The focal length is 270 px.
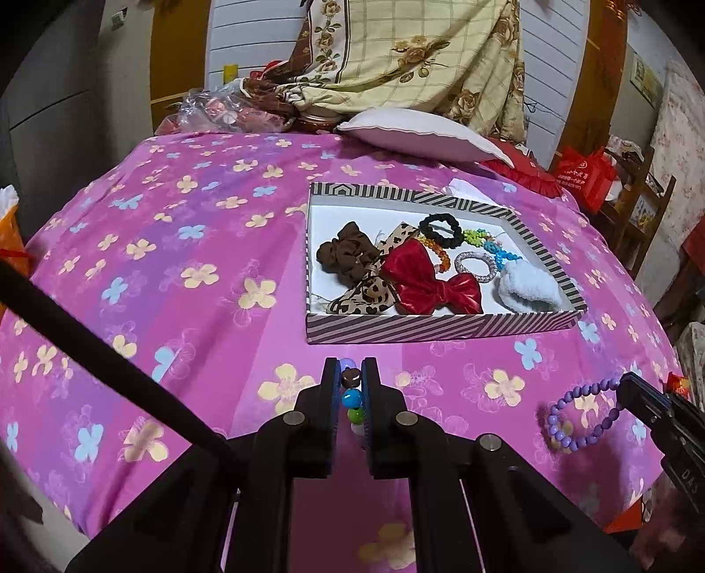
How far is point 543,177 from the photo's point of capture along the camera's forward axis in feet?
2.024

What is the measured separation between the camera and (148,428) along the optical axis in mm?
133

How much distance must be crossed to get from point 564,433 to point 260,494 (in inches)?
9.90

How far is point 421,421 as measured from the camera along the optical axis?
7.6 cm

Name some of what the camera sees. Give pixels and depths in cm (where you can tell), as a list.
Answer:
- tray (441,327): 21.0 cm
- fuzzy white scrunchie (529,287): 24.0 cm
- purple bracelet (582,419)
- satin red bow (432,278): 24.6 cm
- bed (176,265): 24.8 cm

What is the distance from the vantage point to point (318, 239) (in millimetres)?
302

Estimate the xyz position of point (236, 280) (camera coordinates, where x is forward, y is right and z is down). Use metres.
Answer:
(0.227, -0.104, -0.014)

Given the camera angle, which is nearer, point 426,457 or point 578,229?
point 426,457

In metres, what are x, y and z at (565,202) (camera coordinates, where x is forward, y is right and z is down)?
(0.634, 0.681, -0.299)

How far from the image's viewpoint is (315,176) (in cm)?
43.4

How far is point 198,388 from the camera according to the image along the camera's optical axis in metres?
0.165

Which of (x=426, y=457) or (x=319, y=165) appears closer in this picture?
(x=426, y=457)

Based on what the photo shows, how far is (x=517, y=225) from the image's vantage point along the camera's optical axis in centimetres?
36.8

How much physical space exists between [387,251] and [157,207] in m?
0.352

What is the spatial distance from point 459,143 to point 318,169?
32.4 centimetres

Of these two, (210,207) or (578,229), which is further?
(578,229)

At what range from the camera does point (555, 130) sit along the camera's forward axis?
886 mm

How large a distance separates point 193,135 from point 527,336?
2.957 feet
